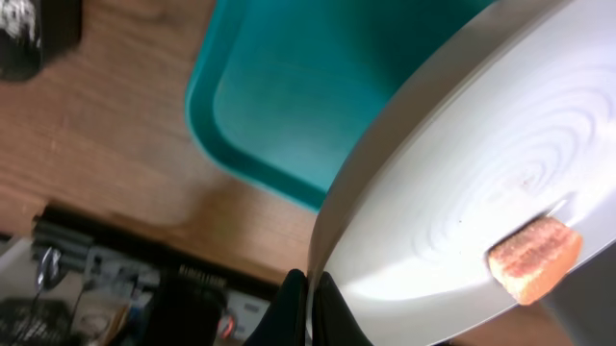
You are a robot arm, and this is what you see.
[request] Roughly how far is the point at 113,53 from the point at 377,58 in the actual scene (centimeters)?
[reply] approx 17.7 centimeters
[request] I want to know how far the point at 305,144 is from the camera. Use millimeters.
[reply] Somewhere near 238 millimeters.
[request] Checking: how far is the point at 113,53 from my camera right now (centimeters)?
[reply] About 20.8 centimeters.
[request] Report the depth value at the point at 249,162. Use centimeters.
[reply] 24.3 centimeters, roughly.
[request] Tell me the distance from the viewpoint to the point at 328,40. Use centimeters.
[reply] Looks like 19.8 centimeters.
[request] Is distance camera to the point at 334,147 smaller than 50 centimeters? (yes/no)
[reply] Yes.
